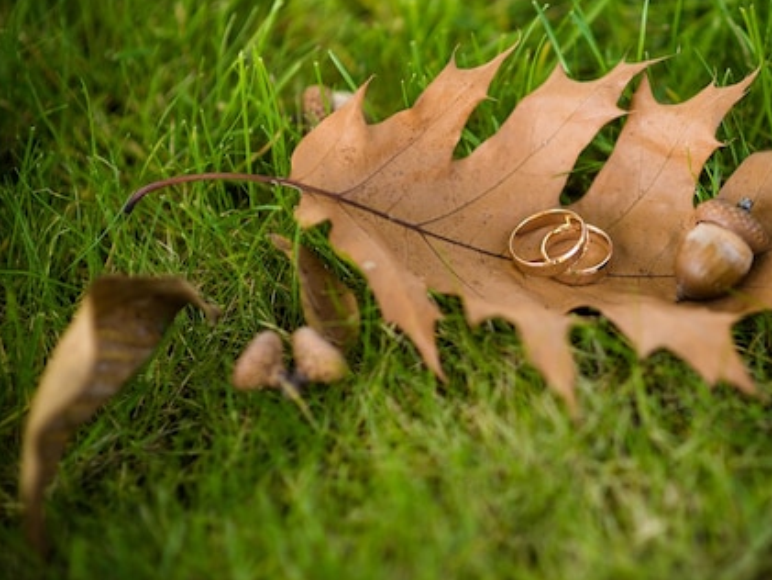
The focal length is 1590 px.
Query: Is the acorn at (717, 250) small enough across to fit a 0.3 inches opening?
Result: nope
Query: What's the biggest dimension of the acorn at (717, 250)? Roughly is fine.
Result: 1 inch
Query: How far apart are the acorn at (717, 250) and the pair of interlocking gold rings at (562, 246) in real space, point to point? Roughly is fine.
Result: 2 inches
